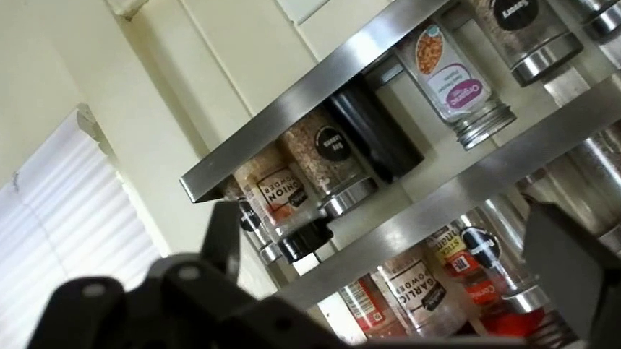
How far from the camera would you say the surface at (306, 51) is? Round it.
Seen from the camera, the surface at (306, 51) lies at a depth of 0.50 metres.
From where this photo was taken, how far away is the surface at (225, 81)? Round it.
The distance from the camera to the surface at (225, 81) is 0.53 metres.
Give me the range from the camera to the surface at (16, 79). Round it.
The camera sees the surface at (16, 79) at a depth of 0.89 metres.
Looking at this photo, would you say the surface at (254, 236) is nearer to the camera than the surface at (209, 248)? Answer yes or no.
no
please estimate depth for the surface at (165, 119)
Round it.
Seen from the camera, the surface at (165, 119) lies at a depth of 0.54 metres.
